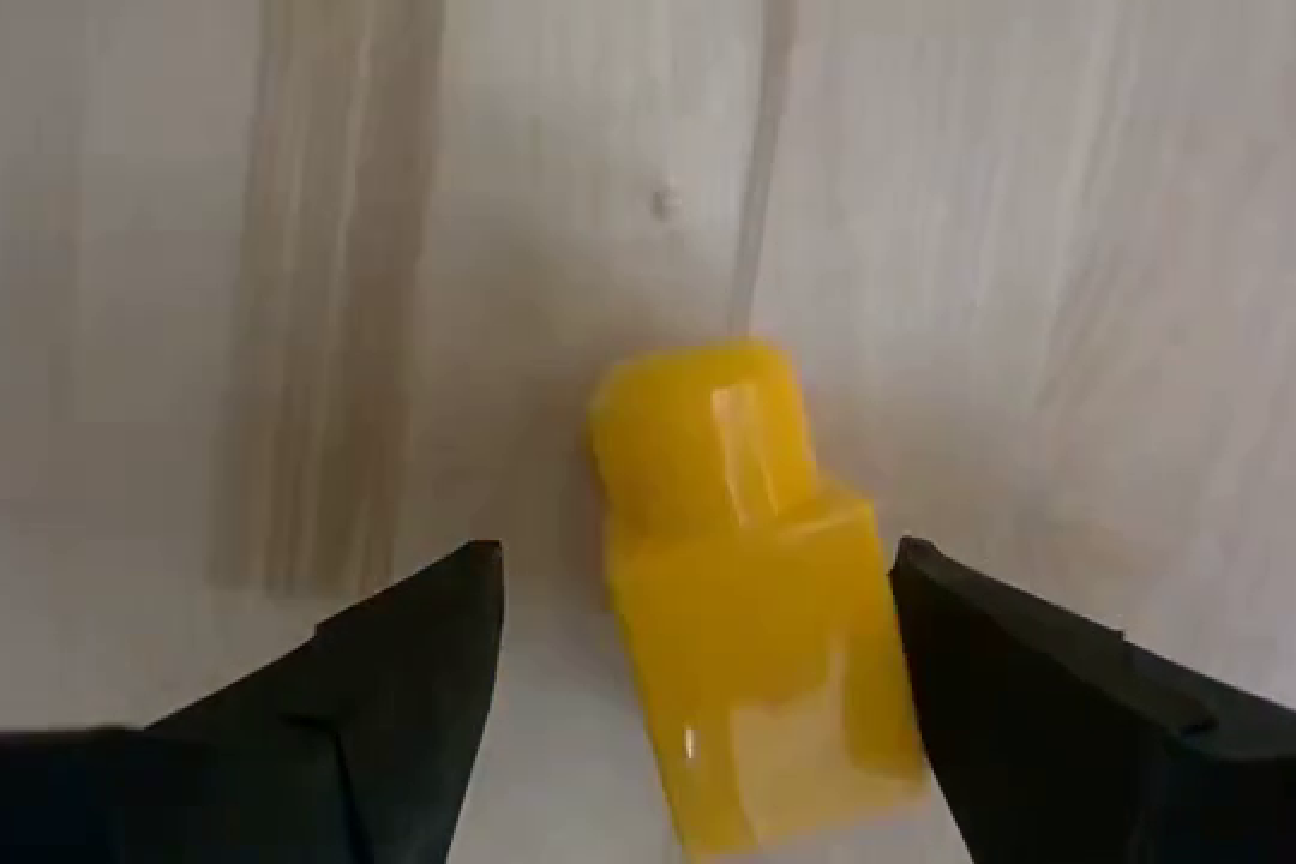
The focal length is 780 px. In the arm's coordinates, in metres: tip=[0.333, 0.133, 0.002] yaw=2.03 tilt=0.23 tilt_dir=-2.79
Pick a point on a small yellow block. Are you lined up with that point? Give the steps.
Small yellow block: pixel (750, 589)
Where the gripper would land: (701, 567)
Error right in the picture ≈ 0.003 m
Error up in the picture ≈ 0.004 m
Picture right, in the arm's axes = (cos(yaw), sin(yaw)) = (cos(2.03), sin(2.03)) = (-0.443, 0.896)
Picture up, in the arm's axes = (-sin(yaw), cos(yaw)) = (-0.896, -0.443)
Move = error right · picture right + error up · picture up = 0.003 · (-0.443, 0.896) + 0.004 · (-0.896, -0.443) = (-0.005, 0.001) m
Goal = tip + move = (0.333, 0.133) + (-0.005, 0.001) = (0.328, 0.134) m
Length of the move = √((-0.005)² + 0.001²) = 0.005 m
Lined up (within 0.02 m)? 0.005 < 0.02, so yes
